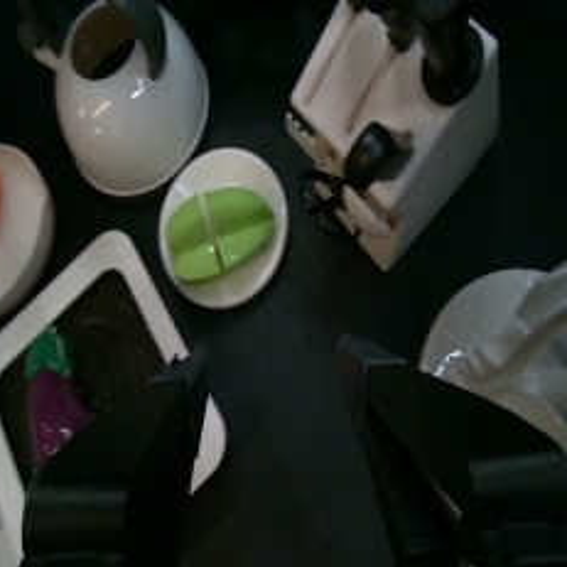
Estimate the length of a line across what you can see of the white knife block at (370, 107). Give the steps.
Real size ≈ 12.2 cm
Opposite edges: (308, 66), (469, 173)
Size in the image = sqrt((469 - 308)^2 + (173 - 66)^2) = 193 px
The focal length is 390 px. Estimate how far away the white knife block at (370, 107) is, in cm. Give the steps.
Distance from the camera = focal length * real size / size in the image = 390 * 12.2 / 193 = 24.7 cm
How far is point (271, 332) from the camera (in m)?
0.271
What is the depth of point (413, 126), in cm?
21.4
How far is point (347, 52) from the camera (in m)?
0.233
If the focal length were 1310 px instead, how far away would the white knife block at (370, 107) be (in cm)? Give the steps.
Distance from the camera = focal length * real size / size in the image = 1310 * 12.2 / 193 = 82.8 cm
